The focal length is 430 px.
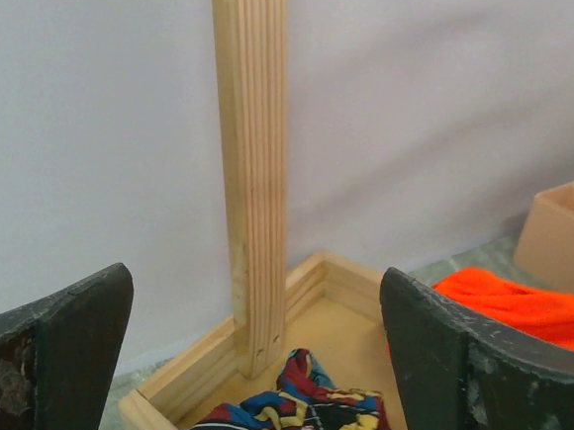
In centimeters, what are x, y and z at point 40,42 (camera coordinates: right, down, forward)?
(-13.8, -9.7, 23.5)

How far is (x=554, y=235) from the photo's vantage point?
0.439m

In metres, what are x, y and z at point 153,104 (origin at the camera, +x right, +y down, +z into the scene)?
(-0.088, -0.073, 0.280)

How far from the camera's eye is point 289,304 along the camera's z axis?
39.0 cm

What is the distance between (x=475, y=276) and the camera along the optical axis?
0.317 m

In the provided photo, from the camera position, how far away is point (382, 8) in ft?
1.093

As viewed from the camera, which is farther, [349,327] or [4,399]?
[349,327]

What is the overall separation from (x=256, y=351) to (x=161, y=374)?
0.224 feet

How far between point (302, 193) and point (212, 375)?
17.0 centimetres

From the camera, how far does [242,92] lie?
8.34 inches

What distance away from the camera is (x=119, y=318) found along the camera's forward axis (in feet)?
0.442

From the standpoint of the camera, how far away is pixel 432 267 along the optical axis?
18.86 inches

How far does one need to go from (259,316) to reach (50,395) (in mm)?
204

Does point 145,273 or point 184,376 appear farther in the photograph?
point 145,273

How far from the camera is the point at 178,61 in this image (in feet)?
0.904

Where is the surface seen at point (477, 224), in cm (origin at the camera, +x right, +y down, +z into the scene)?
(22.7, 1.2, 51.5)

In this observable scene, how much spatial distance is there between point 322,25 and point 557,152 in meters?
0.374

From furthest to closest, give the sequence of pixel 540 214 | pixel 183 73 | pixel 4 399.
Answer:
pixel 540 214 → pixel 183 73 → pixel 4 399

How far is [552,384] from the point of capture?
0.058m

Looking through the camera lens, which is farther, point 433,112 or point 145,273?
point 433,112

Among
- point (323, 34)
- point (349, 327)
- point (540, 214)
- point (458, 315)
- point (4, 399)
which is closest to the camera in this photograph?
point (4, 399)

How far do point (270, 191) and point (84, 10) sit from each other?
14.7 cm

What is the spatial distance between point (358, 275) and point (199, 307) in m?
0.145
